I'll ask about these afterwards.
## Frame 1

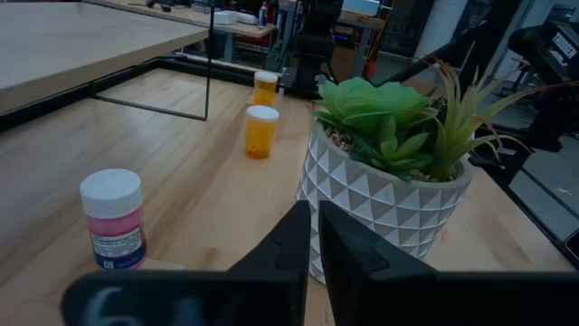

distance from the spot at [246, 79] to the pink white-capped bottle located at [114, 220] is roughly five hundred seventy-three millimetres
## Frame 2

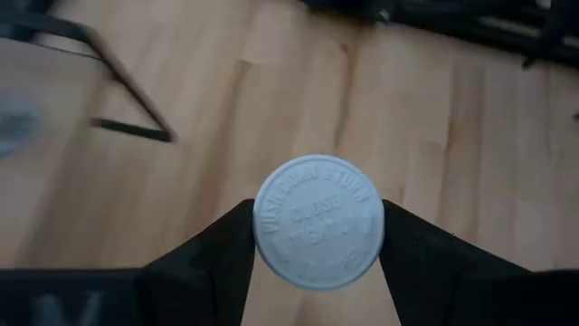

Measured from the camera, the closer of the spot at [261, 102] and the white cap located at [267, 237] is the white cap located at [267, 237].
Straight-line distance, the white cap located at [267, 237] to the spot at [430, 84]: three hundred seventy-four millimetres.
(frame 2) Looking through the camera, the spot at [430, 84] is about three hundred ninety millimetres away.
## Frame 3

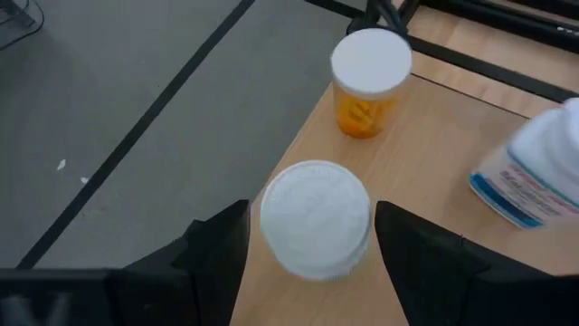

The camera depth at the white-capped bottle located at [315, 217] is one hundred nine millimetres.
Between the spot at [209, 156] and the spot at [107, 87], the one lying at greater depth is the spot at [107, 87].
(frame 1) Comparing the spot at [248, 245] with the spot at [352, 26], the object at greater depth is the spot at [352, 26].
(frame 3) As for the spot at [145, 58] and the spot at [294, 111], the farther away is the spot at [145, 58].
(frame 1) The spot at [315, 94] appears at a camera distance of seven hundred twelve millimetres.
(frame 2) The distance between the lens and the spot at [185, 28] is three hundred eighty-two millimetres.
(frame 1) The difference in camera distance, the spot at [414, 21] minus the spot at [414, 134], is three thousand nine hundred fifty-three millimetres.
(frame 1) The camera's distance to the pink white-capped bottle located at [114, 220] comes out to two hundred three millimetres.
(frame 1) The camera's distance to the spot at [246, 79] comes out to seven hundred eighteen millimetres.
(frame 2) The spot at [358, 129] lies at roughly three hundred sixty-three millimetres from the camera.
